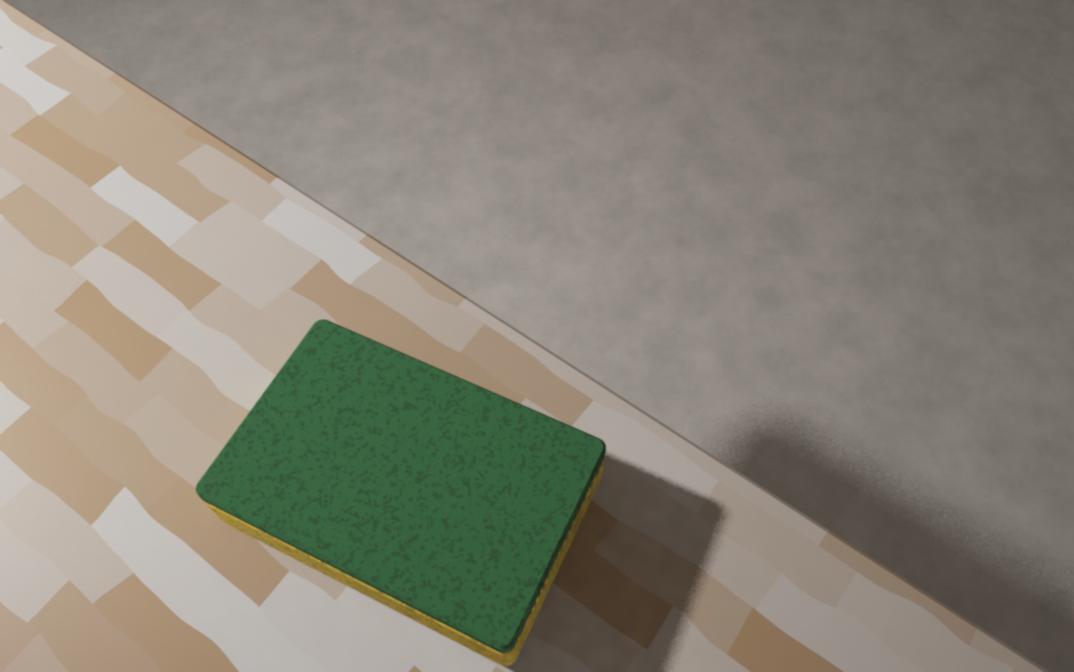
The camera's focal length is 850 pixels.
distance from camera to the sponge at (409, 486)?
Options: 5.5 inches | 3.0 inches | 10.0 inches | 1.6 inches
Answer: 10.0 inches
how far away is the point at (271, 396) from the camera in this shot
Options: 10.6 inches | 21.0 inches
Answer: 10.6 inches
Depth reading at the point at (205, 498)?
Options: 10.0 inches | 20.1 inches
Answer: 10.0 inches
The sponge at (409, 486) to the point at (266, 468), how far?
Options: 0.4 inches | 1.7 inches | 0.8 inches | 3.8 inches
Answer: 1.7 inches
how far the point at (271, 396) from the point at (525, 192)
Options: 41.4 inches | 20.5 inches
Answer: 41.4 inches
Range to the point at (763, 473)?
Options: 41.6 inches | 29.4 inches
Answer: 41.6 inches
